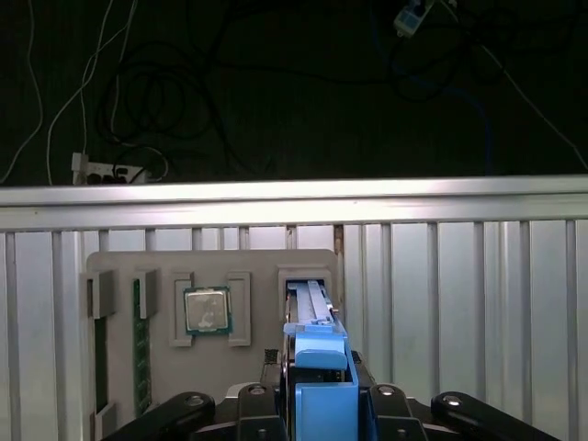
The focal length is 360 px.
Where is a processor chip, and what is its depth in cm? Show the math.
Position in the image: (209, 310)
Edge pixels: (206, 287), (209, 333)
Size in the image = sqrt((209 - 206)^2 + (333 - 287)^2) = 46 px
Real size: about 3.7 cm
Distance = focal length * real size / size in the image = 360 * 3.7 / 46 = 29.0 cm
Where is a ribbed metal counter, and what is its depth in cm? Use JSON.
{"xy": [459, 294], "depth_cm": 31.0}
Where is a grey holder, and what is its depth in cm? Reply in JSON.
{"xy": [120, 268], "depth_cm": 29.8}
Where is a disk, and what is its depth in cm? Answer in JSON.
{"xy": [311, 317], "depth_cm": 17.7}
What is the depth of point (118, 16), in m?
1.142
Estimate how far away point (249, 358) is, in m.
0.298
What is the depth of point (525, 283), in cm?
31.0
